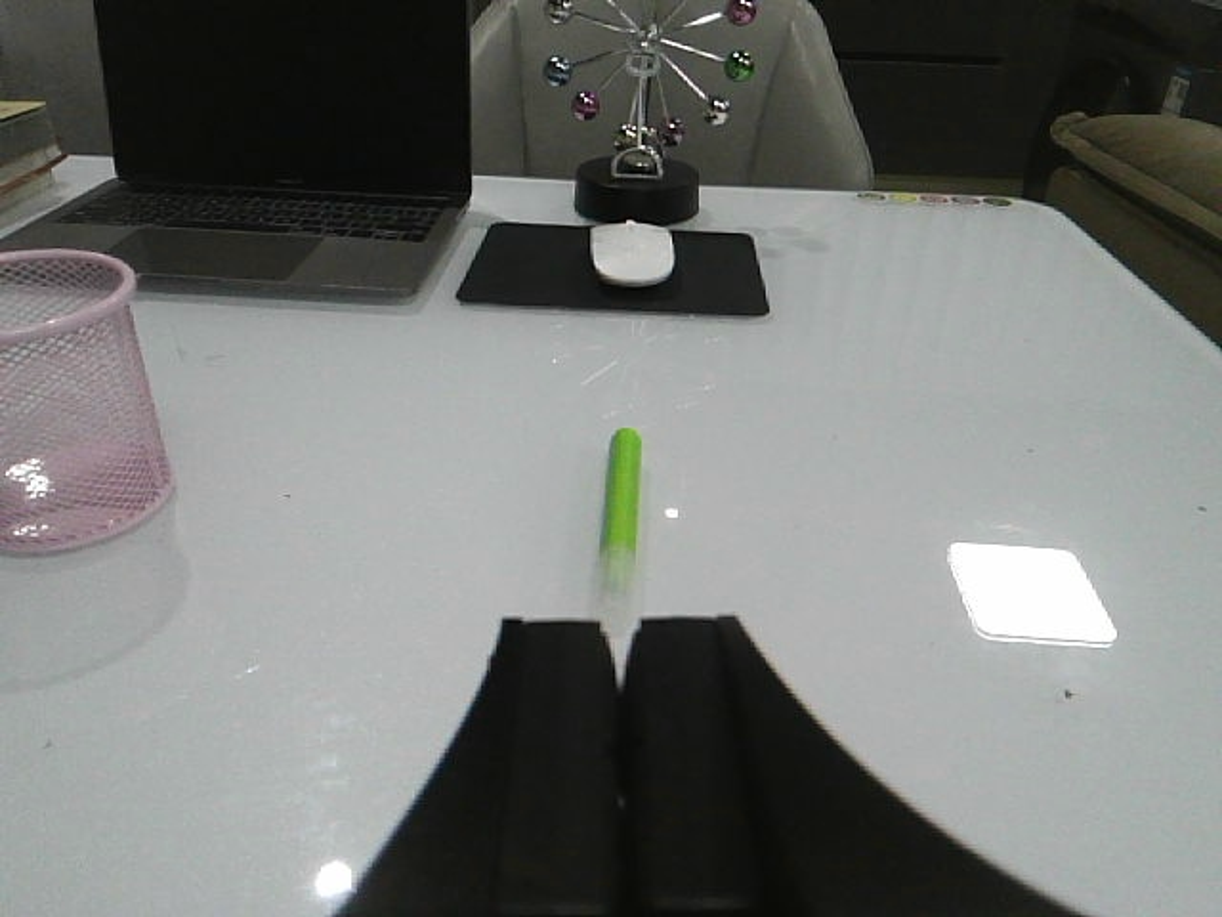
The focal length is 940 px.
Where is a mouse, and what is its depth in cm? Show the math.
Location: (632, 255)
Opposite edges: (590, 254), (674, 254)
Apparent size = 674 - 590 = 84 px
Real size ≈ 5.8 cm
Depth = focal length * real size / apparent size = 940 * 5.8 / 84 = 64.9 cm
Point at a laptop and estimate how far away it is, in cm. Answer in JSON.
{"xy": [281, 144], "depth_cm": 78.0}
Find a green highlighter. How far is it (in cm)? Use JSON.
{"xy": [619, 503], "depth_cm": 40.8}
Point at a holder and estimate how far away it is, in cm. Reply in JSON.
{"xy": [73, 402], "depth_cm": 36.7}
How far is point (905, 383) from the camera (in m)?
0.542
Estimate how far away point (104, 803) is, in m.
0.288
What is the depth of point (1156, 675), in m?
0.348
